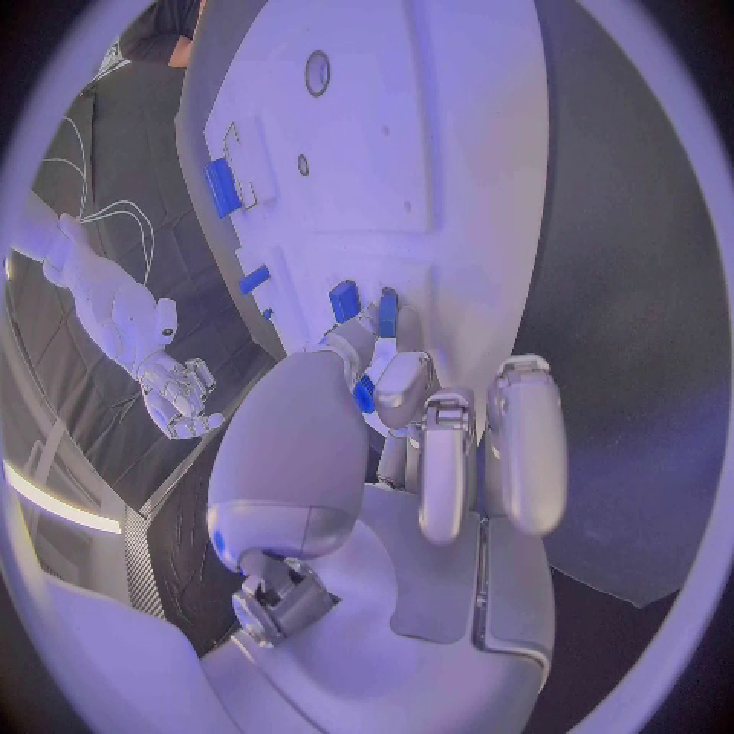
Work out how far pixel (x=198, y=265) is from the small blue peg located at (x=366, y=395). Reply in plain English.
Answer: From pixel (x=198, y=265) to the small blue peg located at (x=366, y=395) it is 110.9 centimeters.
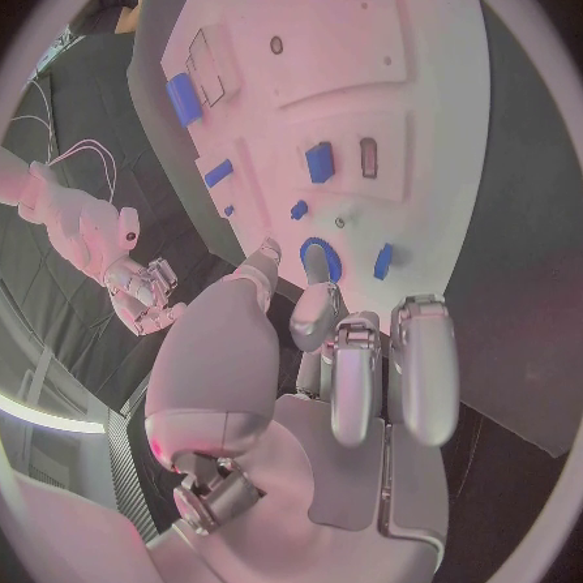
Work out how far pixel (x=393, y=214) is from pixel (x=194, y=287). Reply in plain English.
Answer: From pixel (x=393, y=214) to pixel (x=194, y=287) it is 138.0 centimeters.
